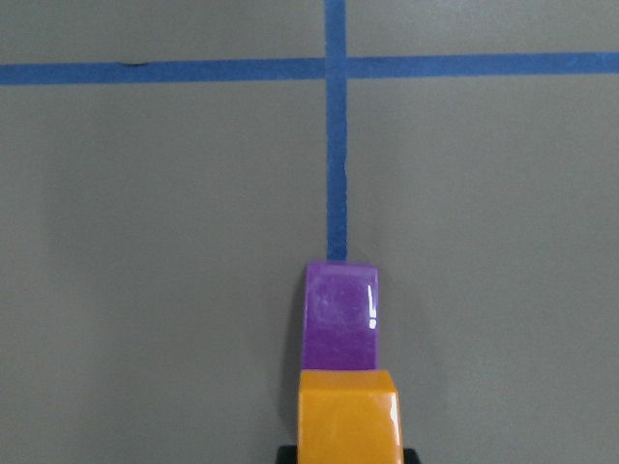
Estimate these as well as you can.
<question>Estimate how far from the lens the surface at 246,295 is.</question>
<answer>0.22 metres</answer>
<question>Camera distance of the surface at 364,109?</question>
<answer>0.21 metres</answer>
<question>What's the range from the camera to the surface at 143,279?</question>
<answer>0.22 metres</answer>
